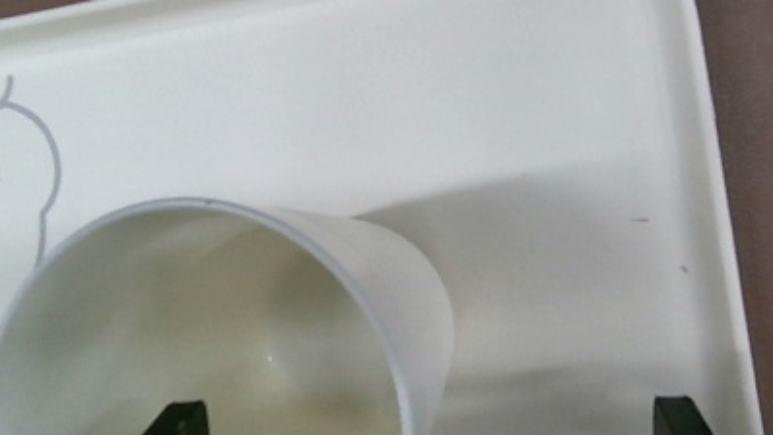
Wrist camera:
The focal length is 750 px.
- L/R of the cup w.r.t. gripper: left
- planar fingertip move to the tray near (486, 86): right by 0.01m; up by 0.07m
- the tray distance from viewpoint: 0.20m
